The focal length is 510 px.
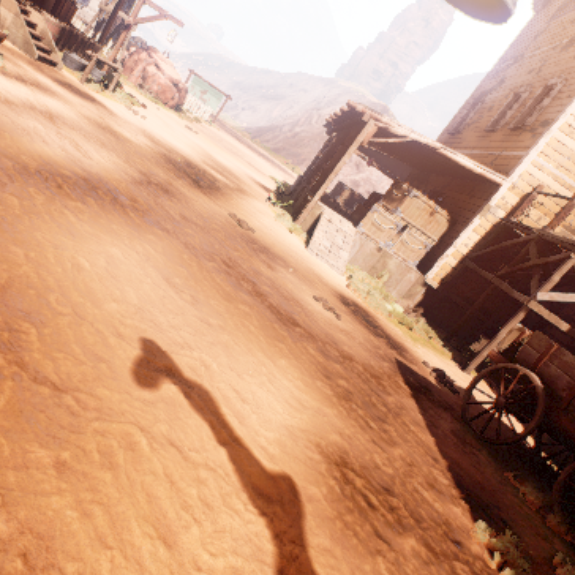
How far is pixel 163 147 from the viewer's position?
1269 cm

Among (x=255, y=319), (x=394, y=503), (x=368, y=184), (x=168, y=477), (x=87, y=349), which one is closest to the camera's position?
(x=168, y=477)

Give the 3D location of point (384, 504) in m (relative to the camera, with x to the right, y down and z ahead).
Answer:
(0.71, 1.68, 4.12)

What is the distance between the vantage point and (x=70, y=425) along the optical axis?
2526 mm

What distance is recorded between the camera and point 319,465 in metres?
3.96

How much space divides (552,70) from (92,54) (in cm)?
1355

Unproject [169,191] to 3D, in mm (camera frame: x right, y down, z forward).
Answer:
(-2125, -1706, 8739)

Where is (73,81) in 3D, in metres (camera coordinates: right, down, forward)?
(-5.81, -5.60, 12.83)

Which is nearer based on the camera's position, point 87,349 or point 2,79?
point 87,349

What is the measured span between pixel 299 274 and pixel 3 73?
660 centimetres

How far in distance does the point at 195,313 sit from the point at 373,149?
2220 centimetres

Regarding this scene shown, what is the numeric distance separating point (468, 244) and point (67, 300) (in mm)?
13028

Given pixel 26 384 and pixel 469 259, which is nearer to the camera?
pixel 26 384

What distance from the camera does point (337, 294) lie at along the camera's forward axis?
33.7 feet

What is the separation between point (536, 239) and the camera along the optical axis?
12.5 meters

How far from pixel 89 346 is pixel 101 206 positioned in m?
3.02

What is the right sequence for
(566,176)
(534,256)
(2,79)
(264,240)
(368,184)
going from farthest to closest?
(368,184), (566,176), (534,256), (264,240), (2,79)

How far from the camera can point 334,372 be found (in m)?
6.08

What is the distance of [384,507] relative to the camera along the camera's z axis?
4.08 m

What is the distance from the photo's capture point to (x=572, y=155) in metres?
14.2

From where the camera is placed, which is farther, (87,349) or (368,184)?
(368,184)

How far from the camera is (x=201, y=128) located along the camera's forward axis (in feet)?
86.9

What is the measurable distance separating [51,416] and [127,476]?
0.50m
